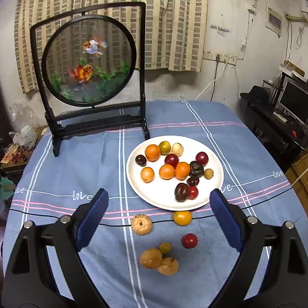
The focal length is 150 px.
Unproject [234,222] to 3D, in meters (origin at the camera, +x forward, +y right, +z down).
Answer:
(0.069, 0.048, 0.041)

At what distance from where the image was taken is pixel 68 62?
12.34 inches

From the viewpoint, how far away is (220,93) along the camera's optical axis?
1147mm

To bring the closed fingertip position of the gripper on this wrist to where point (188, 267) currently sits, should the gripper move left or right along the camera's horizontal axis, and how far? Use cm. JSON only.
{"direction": "right", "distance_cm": 6.4}

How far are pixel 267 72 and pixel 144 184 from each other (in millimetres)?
1608

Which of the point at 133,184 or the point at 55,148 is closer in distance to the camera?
the point at 133,184

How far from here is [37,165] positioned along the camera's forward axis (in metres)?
0.382

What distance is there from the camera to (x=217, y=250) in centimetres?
24.2

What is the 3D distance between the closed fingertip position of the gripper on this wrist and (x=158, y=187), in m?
0.232

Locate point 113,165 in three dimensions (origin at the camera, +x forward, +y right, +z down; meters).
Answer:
(0.412, -0.118, 0.032)

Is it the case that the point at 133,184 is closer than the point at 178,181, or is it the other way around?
the point at 133,184

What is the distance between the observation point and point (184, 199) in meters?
0.305

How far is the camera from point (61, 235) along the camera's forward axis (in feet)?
0.189

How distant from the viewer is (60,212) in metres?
0.291

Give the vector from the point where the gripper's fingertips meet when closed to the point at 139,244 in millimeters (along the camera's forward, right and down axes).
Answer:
(132, -35, 158)

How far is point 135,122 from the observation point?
523 mm

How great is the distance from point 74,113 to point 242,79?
1.391 m

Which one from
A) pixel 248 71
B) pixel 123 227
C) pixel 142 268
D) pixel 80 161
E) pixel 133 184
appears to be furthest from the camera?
pixel 248 71

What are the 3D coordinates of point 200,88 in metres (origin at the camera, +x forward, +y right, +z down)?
(1.115, 0.396, -0.562)

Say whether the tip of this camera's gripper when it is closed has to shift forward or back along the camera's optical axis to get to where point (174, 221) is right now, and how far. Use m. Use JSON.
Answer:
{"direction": "forward", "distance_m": 0.157}

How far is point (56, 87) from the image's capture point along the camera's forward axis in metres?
0.352

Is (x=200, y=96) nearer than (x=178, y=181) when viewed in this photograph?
No

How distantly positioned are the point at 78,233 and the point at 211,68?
50.83 inches

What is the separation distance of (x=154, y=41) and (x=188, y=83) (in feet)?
1.551

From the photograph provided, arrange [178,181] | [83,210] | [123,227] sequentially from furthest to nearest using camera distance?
[178,181] → [123,227] → [83,210]

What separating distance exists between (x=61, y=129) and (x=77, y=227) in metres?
0.515

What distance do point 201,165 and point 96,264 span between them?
1.164 feet
